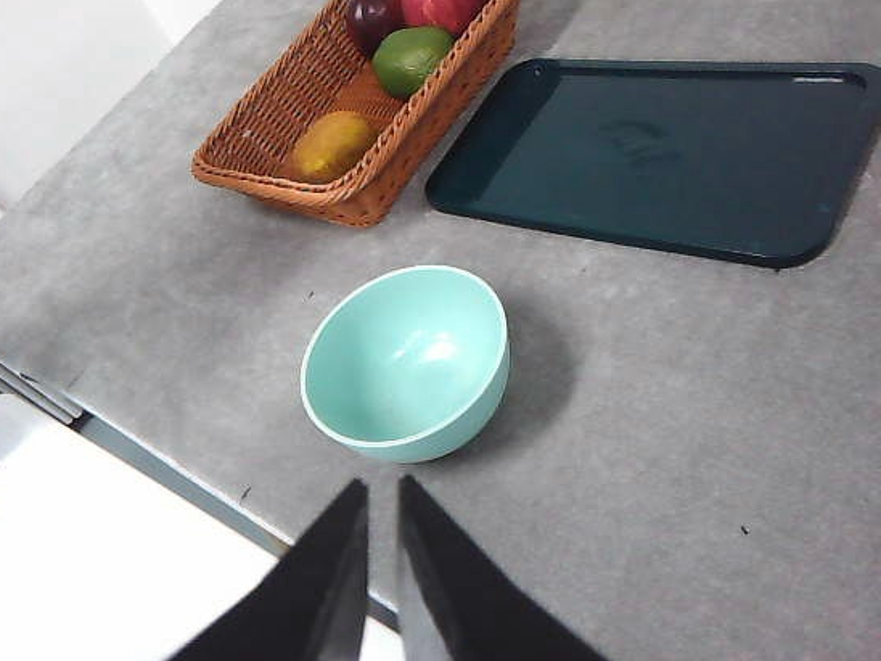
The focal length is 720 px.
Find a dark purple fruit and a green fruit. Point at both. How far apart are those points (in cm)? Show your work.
Dark purple fruit: pixel (375, 16), depth ≈ 62.1 cm
Green fruit: pixel (413, 61), depth ≈ 56.8 cm
Gap across the image ≈ 6.5 cm
Depth gap = 62.1 − 56.8 = 5.3 cm
Straight-line distance = √(gap across the image² + depth gap²) = √(6.5² + 5.3²) = 8.4 cm
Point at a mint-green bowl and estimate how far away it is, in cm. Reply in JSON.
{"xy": [407, 362], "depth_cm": 44.3}
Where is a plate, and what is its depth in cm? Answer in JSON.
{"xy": [656, 155], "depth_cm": 47.4}
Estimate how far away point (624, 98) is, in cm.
52.0
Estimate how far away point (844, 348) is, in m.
0.35
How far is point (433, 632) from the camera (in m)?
0.09
